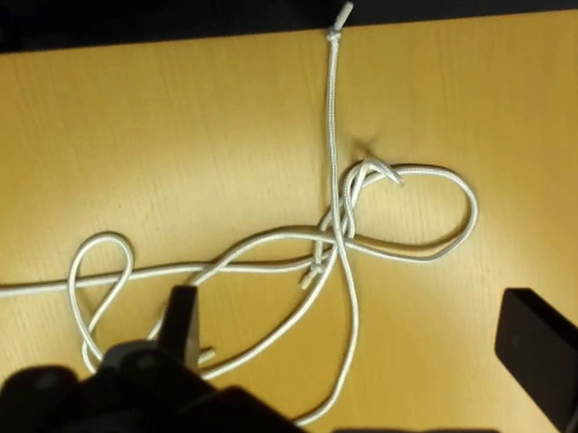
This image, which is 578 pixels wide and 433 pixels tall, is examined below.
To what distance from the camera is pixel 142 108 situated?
42.9cm

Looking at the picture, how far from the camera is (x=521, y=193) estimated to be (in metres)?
0.489

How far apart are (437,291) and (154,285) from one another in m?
0.251

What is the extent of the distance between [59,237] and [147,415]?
386mm

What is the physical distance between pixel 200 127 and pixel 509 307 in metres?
0.324

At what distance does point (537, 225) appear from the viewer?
1.642 ft

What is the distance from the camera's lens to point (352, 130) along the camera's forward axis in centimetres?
45.5

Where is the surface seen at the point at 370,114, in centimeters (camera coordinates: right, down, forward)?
(6.3, -8.0, 45.3)

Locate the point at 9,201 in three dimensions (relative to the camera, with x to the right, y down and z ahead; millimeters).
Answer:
(-226, -12, 438)

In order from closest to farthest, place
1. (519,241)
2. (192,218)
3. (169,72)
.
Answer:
(169,72) → (192,218) → (519,241)

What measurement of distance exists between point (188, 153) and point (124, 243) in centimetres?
9.3

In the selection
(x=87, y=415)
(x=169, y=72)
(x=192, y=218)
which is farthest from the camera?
(x=192, y=218)

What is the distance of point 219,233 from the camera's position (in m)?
0.469

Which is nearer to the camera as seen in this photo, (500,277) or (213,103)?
(213,103)

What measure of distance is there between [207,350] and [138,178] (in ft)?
0.559

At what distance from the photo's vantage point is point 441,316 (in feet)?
1.703

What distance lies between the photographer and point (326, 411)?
53.7cm

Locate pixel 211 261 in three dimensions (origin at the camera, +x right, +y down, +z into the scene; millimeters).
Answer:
(-67, 39, 476)

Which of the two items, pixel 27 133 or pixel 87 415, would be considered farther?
pixel 27 133

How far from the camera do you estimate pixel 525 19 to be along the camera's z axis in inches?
17.51

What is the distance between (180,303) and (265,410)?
0.055 m

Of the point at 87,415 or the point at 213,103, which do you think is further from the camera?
the point at 213,103

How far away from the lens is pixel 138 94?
0.426 m
